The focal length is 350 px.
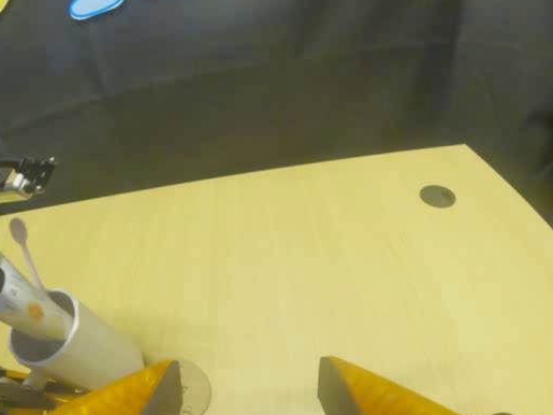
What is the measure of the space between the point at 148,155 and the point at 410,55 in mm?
530

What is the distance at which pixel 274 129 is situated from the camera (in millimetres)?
603

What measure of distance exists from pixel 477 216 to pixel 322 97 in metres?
0.334

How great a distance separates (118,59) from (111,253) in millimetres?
377

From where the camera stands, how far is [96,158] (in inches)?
24.61

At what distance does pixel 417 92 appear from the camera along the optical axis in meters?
0.567

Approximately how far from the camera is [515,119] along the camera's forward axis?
583mm

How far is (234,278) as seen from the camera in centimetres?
40.2

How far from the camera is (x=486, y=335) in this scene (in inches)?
11.18

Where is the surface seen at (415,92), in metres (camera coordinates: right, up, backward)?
(0.256, 0.237, -0.567)

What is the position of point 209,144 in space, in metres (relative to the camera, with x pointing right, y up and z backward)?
(-0.121, 0.132, -0.618)

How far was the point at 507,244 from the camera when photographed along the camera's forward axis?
38.2 centimetres

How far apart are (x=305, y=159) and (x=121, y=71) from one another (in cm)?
38.6

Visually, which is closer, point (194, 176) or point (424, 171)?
point (424, 171)

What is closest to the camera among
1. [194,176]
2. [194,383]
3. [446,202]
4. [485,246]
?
[194,383]

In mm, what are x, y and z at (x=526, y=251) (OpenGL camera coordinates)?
(332, -62, -365)

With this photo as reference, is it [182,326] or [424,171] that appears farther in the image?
[424,171]

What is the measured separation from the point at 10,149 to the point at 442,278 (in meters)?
0.841

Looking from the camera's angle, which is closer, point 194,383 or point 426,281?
point 194,383

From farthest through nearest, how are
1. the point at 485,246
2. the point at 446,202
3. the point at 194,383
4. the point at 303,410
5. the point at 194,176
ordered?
the point at 194,176, the point at 446,202, the point at 485,246, the point at 194,383, the point at 303,410

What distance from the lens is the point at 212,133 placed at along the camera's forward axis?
60.4 centimetres

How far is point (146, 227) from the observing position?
0.511 metres

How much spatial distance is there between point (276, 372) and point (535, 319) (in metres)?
0.289
